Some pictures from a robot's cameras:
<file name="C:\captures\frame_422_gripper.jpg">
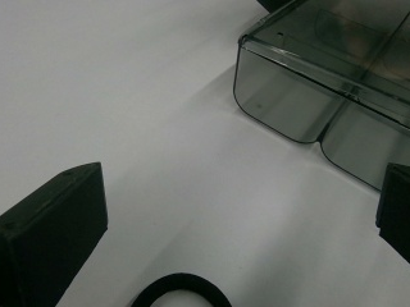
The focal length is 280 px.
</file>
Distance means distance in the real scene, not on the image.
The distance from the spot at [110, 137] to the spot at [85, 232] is 9.5cm.
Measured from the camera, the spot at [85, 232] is 8.0cm away.
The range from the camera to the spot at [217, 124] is 17.8cm.
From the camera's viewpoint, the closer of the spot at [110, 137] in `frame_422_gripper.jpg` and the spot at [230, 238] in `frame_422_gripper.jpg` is the spot at [230, 238] in `frame_422_gripper.jpg`.
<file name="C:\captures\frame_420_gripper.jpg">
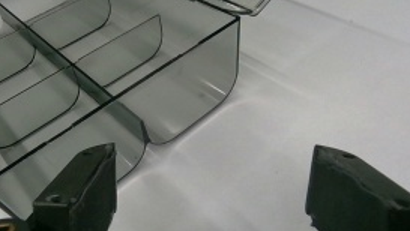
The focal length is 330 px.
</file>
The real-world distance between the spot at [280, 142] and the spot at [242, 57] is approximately 6.7cm.
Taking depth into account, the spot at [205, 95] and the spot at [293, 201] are 6.4cm apart.
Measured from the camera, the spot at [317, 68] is 19.2cm away.
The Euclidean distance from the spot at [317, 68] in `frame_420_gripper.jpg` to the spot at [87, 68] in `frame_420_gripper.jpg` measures 13.1cm.
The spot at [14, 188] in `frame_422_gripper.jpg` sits 14.3cm from the camera.
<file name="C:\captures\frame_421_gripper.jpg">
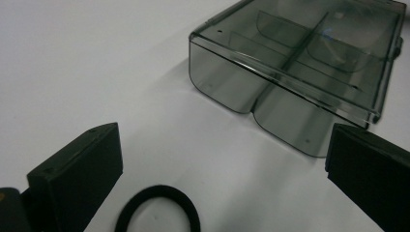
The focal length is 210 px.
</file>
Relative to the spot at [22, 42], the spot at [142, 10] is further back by 5.8cm.
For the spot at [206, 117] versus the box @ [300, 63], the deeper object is the box @ [300, 63].
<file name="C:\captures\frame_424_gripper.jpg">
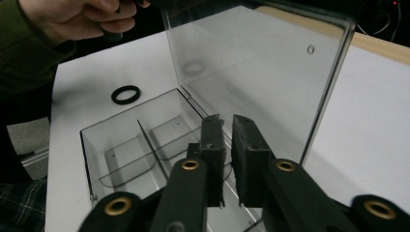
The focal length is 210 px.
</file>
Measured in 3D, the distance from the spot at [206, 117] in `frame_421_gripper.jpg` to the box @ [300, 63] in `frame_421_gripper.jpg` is 12.0cm.
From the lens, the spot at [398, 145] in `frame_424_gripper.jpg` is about 21.9cm away.
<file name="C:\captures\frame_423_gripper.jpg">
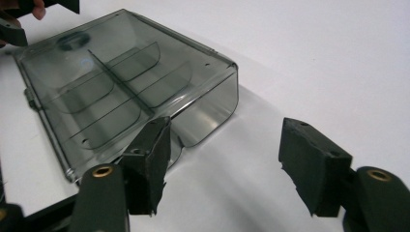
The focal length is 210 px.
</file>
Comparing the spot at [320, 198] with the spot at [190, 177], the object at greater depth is the spot at [190, 177].
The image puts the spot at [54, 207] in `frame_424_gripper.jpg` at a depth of 22.2cm.
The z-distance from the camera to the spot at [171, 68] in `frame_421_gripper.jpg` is 20.1cm.
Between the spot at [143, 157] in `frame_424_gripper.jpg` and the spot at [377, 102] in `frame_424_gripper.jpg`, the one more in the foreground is the spot at [143, 157] in `frame_424_gripper.jpg`.
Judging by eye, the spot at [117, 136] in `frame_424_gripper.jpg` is 26.6cm from the camera.
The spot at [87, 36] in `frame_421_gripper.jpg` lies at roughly 22.1cm from the camera.
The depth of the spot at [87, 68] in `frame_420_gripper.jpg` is 18.8cm.
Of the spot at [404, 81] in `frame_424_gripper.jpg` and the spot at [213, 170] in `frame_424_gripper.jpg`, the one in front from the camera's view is the spot at [213, 170] in `frame_424_gripper.jpg`.
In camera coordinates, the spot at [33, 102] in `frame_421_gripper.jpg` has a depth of 16.2cm.
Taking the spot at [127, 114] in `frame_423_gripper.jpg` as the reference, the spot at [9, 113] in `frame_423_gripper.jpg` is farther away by 3.6cm.
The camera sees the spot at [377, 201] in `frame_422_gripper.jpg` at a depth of 14.8cm.
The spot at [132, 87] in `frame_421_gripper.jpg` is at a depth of 18.0cm.
